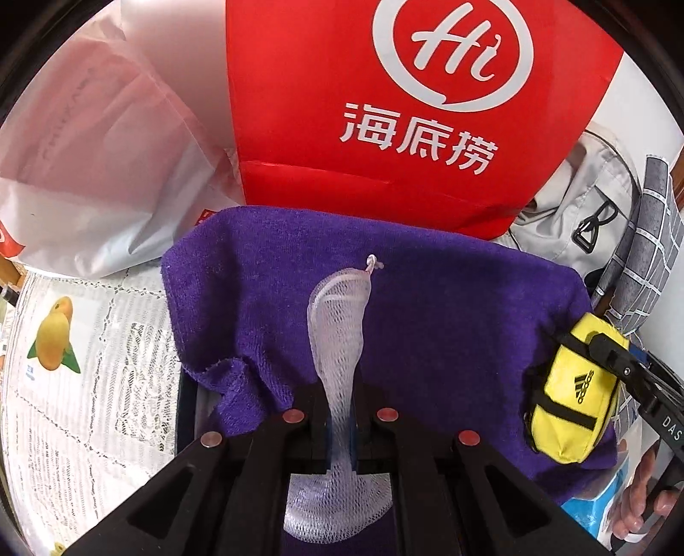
| camera distance the purple towel located at (449,299) minus the point at (320,154) (centimeters) | 4.0 |
| camera distance the point at (219,264) minus the red paper bag located at (385,106) (centimeters) | 2.7 |
| camera distance the point at (541,234) minus the point at (396,113) (centimeters) | 9.0 |
| camera distance the point at (387,149) minus the point at (187,352) (centimeters) | 2.8 |
| the point at (301,113) distance from lens (centimeters) | 11.8 |
| line length the purple towel located at (449,299) to the red paper bag located at (385,106) (centimeters) | 13.8 |
| point-to-point distance the point at (320,154)–the point at (387,149) (centimeters) | 4.1 |
